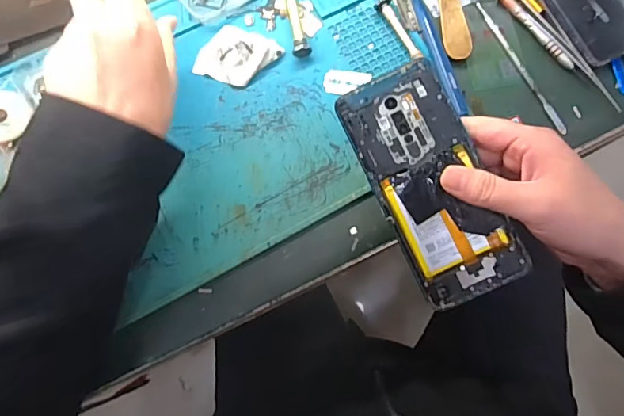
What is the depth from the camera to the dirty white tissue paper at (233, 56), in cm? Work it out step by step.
Edge pixels: (193, 72), (284, 51)
Real size across the line of sight ≈ 8.2 cm
Apparent size = sqrt((284 - 193)^2 + (72 - 51)^2) = 93 px
Focal length ≈ 480 px
Depth = focal length * real size / apparent size = 480 * 8.2 / 93 = 42.3 cm
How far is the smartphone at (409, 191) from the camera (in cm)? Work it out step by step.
Edge pixels: (379, 77), (487, 293)
Real size across the line of sight ≈ 16.2 cm
Apparent size = sqrt((487 - 379)^2 + (293 - 77)^2) = 241 px
Depth = focal length * real size / apparent size = 480 * 16.2 / 241 = 32.3 cm
